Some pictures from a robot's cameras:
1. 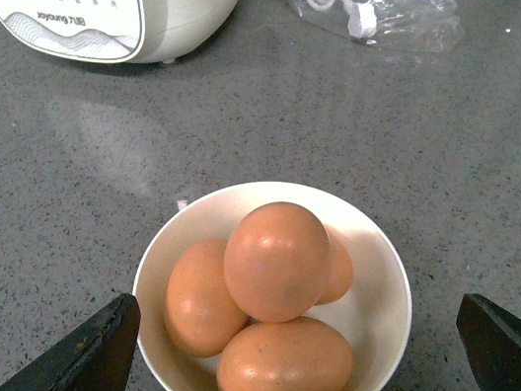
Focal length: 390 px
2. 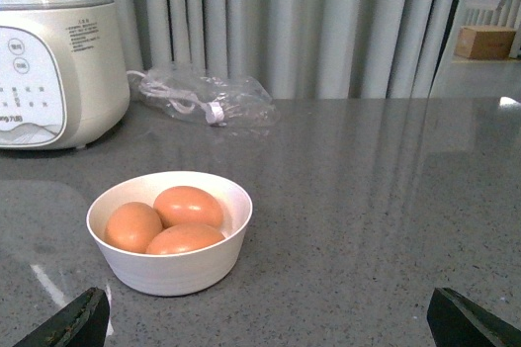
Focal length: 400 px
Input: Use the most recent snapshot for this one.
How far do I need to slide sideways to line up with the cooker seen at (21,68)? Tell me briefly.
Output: Probably 22.7 centimeters left.
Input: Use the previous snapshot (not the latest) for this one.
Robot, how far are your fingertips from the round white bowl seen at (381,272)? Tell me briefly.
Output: Looks like 9.2 centimeters.
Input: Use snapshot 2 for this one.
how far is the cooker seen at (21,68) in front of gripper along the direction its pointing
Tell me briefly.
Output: Roughly 35.4 centimeters ahead of the tips.
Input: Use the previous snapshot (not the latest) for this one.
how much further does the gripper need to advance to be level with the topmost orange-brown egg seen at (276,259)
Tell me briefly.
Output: 3.7 centimeters in the pointing direction.
